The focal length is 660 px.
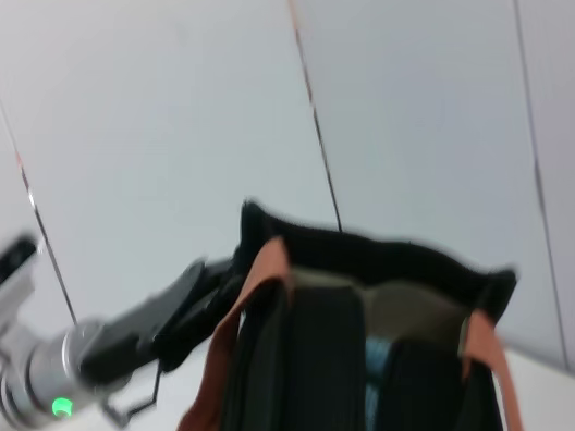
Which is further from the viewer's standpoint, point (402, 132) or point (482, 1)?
point (402, 132)

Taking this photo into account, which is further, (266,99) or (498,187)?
(266,99)

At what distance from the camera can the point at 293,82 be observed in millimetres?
949

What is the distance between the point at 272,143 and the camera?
0.946 metres

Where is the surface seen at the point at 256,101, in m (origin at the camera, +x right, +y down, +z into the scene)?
(-0.043, -0.160, 0.929)

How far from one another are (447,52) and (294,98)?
309 millimetres

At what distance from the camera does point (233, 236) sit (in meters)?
0.936

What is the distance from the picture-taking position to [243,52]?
0.913m

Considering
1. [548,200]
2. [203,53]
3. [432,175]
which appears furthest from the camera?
[203,53]

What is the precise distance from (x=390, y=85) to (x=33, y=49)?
42.7 cm

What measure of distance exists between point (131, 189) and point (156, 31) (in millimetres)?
207

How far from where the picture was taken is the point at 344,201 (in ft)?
3.226

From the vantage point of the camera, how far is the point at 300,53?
37.37 inches

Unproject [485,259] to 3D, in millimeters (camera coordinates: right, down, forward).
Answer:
(221, 49, 735)

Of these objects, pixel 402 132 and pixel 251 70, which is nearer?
pixel 402 132

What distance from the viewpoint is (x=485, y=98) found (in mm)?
655

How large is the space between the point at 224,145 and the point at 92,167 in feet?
0.588

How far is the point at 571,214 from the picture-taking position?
59.9cm

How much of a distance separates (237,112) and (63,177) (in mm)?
246

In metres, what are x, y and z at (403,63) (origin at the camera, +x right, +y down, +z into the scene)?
(0.133, -0.174, 0.756)

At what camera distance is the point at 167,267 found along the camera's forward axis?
900 mm

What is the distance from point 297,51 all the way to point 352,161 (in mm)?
177

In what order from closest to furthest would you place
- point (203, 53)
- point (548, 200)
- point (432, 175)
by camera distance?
point (548, 200)
point (432, 175)
point (203, 53)
